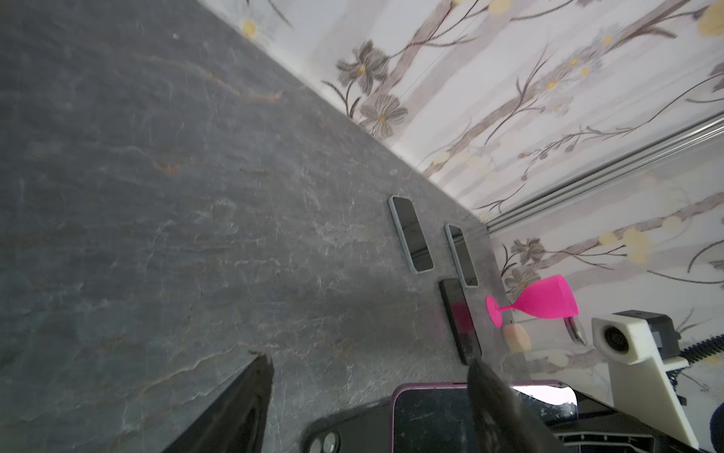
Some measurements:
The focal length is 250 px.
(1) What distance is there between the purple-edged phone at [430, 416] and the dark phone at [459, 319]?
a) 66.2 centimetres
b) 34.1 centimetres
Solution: b
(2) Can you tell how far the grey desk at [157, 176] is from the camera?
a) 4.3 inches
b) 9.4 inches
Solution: b
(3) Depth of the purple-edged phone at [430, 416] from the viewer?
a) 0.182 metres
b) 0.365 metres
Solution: a
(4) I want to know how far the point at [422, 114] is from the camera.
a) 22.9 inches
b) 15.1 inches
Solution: a
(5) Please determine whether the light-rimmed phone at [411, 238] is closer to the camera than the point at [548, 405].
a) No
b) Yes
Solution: a
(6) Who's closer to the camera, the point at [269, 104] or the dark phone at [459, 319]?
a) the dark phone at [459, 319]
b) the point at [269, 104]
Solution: b
